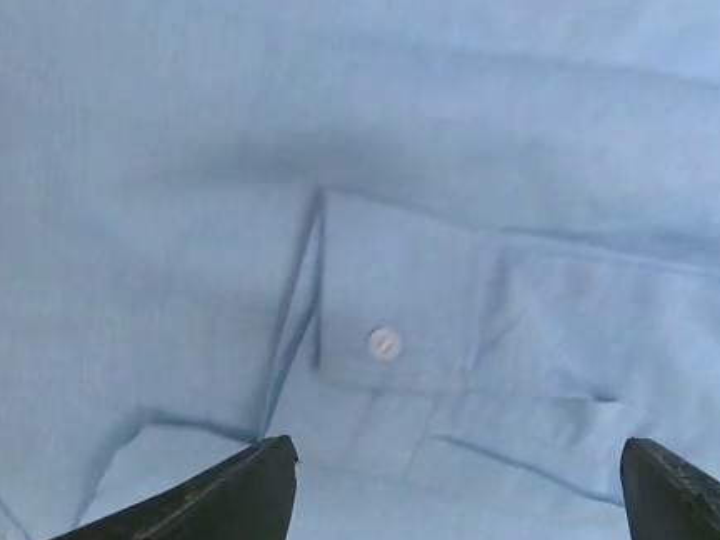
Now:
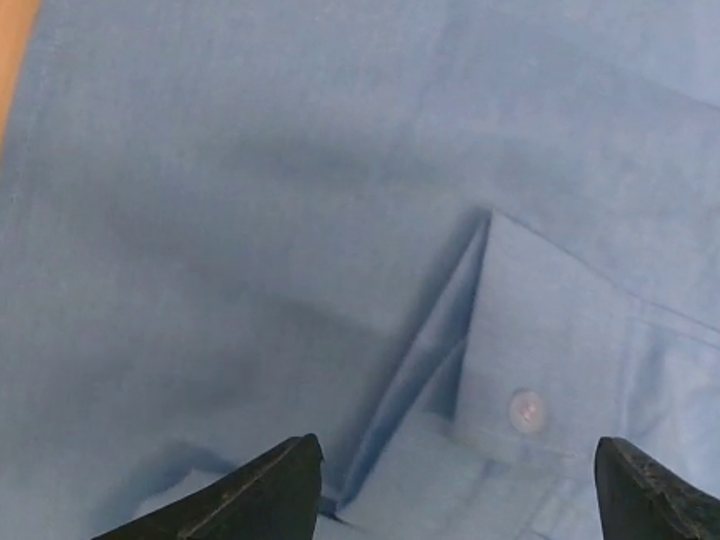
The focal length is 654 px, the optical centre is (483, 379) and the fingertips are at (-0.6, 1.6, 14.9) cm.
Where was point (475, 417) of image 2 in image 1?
[337, 359]
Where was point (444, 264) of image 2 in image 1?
[300, 237]
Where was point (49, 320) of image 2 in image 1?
[22, 332]
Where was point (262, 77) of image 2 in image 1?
[130, 127]
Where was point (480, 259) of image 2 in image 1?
[322, 231]
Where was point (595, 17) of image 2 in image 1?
[390, 10]
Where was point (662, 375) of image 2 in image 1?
[509, 289]
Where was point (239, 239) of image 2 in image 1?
[142, 247]
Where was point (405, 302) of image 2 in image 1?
[280, 271]
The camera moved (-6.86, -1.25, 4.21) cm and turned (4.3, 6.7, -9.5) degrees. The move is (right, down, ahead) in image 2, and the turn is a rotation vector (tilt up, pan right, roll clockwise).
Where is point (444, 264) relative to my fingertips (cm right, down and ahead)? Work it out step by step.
Same point in image 1: (300, 237)
Lens distortion: small
Corrected for the turn = (300, 237) rotated by (-4.3, -6.7, 9.5) degrees = (241, 248)
Shift in x = 241 - 444 = -203 px
Pixels from centre = 241 - 483 = -242 px
Depth = (focal length × move right - pixels from centre × move ahead) / shift = (654 × (-6.86) - (-242) × 4.21) / (-203) = (-4486.44 - (-1018.82)) / (-203) = -3467.62 / (-203) = 17.1 cm
Right of the camera = (x - centre x) × depth / focal length = (444 - 483) × 17.1 / 654 = -1.0 cm
Down from the camera = (y - centre y) × depth / focal length = (264 - 379) × 17.1 / 654 = -3.0 cm
From the fingertips = (right, down, depth) - fingertips = (-1.0, -3.0, 17.1) - (-0.6, 1.6, 14.9) = (-0.4, -4.6, 2.2) cm
Would the fingertips close on that exact spot? no
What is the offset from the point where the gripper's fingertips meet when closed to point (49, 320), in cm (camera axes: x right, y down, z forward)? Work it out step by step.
Same point in image 1: (22, 332)
Lens distortion: small
Corrected for the turn = (22, 332) rotated by (-4.3, -6.7, 9.5) degrees = (-87, 290)
Shift in x = -87 - 49 = -136 px
Pixels from centre = -87 - 483 = -570 px
Depth = (focal length × move right - pixels from centre × move ahead) / shift = (654 × (-6.86) - (-570) × 4.21) / (-136) = (-4486.44 - (-2399.7)) / (-136) = -2086.74 / (-136) = 15.3 cm
Right of the camera ≈ -10.3 cm
Down from the camera ≈ -1.4 cm
From the fingertips = (right, down, depth) - fingertips = (-10.3, -1.4, 15.3) - (-0.6, 1.6, 14.9) = (-9.7, -3.0, 0.4) cm
Would the fingertips close on that exact spot? no
